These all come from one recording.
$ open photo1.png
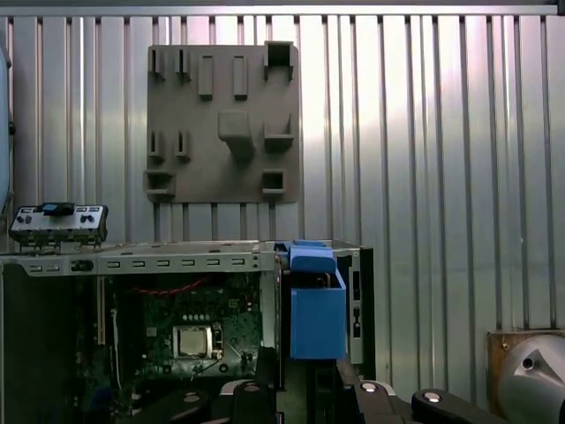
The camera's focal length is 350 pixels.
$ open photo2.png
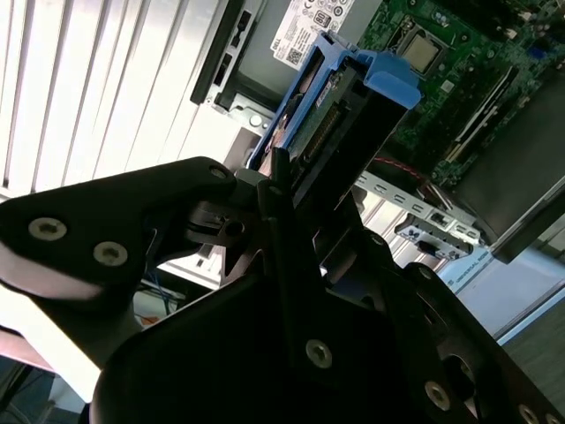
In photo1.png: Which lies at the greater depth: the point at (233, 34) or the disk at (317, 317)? The point at (233, 34)
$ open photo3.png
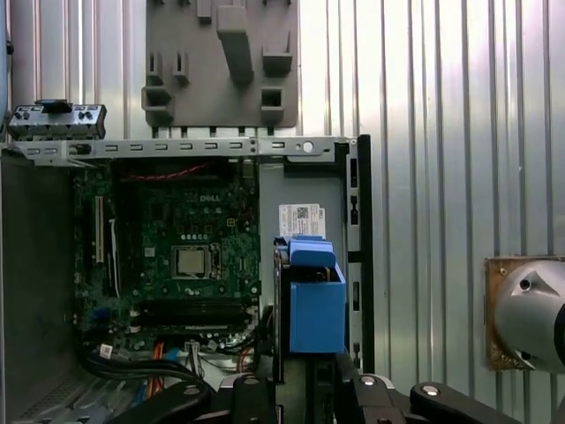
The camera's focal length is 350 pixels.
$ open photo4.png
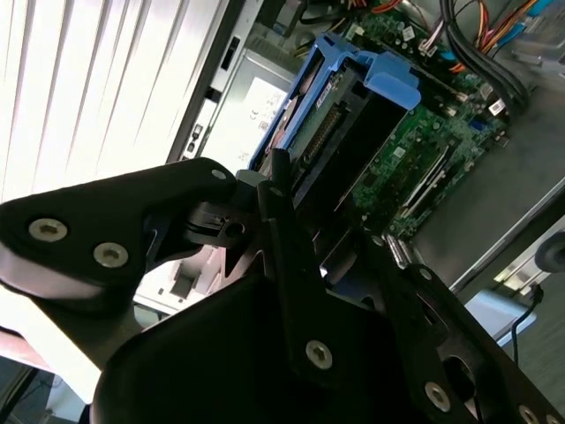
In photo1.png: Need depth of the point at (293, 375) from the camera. 12.6 centimeters
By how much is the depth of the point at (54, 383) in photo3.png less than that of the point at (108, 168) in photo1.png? 7.3 centimeters
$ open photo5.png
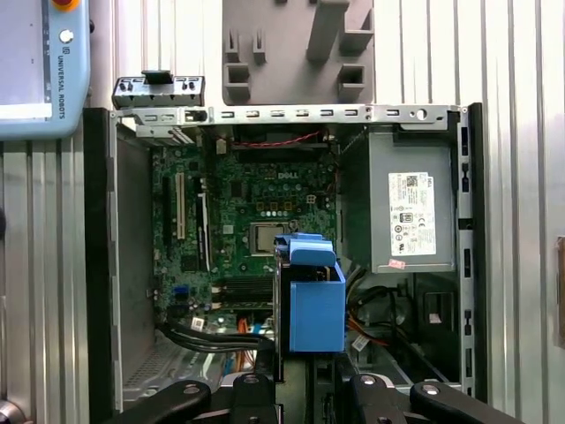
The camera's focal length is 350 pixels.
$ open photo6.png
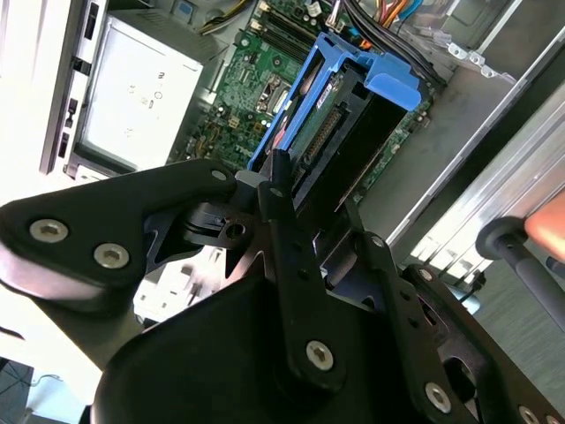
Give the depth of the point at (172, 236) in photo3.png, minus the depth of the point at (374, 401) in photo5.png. 36.3 centimeters
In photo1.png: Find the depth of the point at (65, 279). 43.4 centimeters
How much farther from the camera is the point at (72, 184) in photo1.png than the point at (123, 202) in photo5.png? 10.7 centimeters
